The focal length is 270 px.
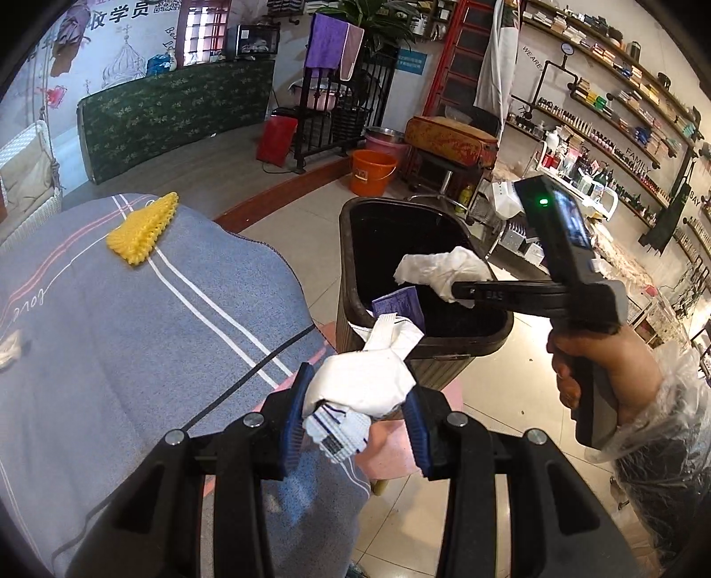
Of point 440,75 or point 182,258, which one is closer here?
point 182,258

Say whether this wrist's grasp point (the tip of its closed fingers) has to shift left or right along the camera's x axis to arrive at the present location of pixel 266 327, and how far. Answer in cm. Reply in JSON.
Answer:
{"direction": "left", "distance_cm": 6.1}

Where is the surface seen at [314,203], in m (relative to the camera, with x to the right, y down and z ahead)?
(-0.251, -0.570, 1.523)

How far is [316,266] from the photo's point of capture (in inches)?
45.86

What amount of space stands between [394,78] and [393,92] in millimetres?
129

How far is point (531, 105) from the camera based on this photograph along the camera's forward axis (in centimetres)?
123.1

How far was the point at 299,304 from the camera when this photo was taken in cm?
21.5

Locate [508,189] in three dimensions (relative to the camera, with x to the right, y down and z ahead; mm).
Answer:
(760, -556, 1137)

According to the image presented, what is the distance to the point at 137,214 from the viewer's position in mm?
223

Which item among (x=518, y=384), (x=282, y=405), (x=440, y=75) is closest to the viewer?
(x=282, y=405)

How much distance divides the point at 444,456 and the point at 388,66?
95.62 inches

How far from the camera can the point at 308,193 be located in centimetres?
159.0

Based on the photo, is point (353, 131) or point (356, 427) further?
point (353, 131)

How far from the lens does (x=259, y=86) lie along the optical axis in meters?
1.945

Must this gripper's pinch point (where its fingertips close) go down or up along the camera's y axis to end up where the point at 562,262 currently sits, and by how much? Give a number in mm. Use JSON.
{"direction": "up", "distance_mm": 59}

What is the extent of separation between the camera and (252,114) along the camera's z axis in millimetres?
2114

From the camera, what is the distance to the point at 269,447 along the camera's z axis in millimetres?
66

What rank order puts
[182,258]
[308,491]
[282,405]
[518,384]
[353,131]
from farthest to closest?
1. [353,131]
2. [518,384]
3. [182,258]
4. [308,491]
5. [282,405]

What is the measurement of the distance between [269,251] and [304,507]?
0.202 metres

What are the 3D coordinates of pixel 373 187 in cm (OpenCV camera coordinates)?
(10.0, -70.4, 160.6)

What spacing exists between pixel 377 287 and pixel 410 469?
0.365m

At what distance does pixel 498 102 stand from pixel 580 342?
5.969 ft

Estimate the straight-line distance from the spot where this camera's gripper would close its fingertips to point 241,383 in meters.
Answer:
0.072

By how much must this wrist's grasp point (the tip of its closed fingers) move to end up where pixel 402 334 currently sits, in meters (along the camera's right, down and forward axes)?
(0.025, -0.017, 0.012)

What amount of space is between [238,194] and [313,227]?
43.4 centimetres

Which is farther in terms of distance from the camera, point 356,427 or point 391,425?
point 391,425

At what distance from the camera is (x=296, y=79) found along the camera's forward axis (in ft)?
6.305
